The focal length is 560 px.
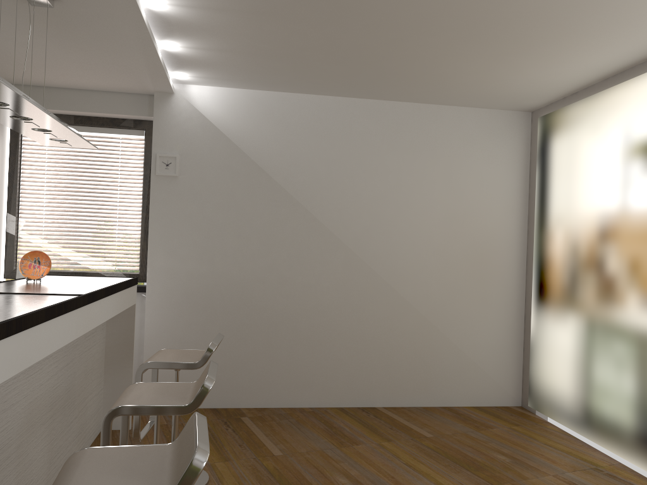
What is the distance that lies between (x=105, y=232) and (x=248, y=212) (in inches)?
50.9

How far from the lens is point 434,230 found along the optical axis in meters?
5.10

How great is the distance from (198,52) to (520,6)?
2.16m

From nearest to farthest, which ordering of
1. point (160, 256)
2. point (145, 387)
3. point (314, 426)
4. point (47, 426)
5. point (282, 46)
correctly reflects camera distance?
1. point (145, 387)
2. point (47, 426)
3. point (282, 46)
4. point (314, 426)
5. point (160, 256)

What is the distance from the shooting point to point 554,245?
4.75m

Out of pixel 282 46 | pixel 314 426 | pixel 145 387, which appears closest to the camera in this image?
pixel 145 387

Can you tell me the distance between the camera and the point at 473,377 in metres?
5.15

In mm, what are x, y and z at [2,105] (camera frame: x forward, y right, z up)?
(2504, -1433, 611)

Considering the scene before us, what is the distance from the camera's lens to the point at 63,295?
2.72 meters

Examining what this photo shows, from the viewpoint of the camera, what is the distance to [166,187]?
4737 mm

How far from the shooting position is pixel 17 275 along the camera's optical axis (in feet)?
15.3

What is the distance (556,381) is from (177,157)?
3.67 m

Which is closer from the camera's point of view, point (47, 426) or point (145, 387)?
point (145, 387)

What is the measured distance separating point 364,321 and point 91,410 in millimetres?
2317

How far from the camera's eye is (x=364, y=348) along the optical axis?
500cm

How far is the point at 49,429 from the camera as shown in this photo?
2.93 m

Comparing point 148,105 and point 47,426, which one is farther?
point 148,105

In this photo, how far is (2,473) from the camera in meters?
2.34

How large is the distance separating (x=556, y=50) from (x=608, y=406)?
8.21 ft

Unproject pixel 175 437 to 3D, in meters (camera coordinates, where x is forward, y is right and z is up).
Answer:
(3.29, -0.87, -1.15)

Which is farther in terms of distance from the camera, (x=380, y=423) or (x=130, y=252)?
(x=130, y=252)

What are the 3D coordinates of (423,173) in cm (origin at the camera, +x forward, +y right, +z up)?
(509, 90, 62)

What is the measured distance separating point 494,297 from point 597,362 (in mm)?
1202
